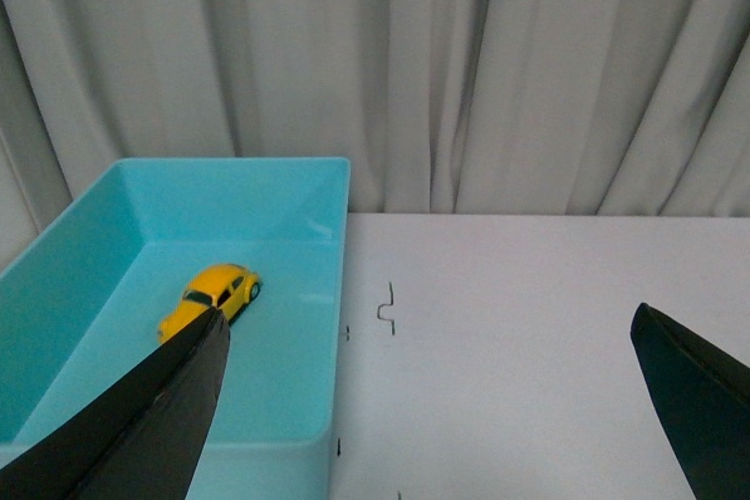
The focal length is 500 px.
- Find the left/right offset of the yellow beetle toy located at 216,294 relative to the tips of the gripper.
(a) 0.139 m to the left (b) 0.139 m to the right
- (a)
- Depth of the yellow beetle toy located at 216,294 from the viewer?
(a) 0.406 m (b) 1.744 m (c) 0.842 m (d) 0.196 m
- (a)
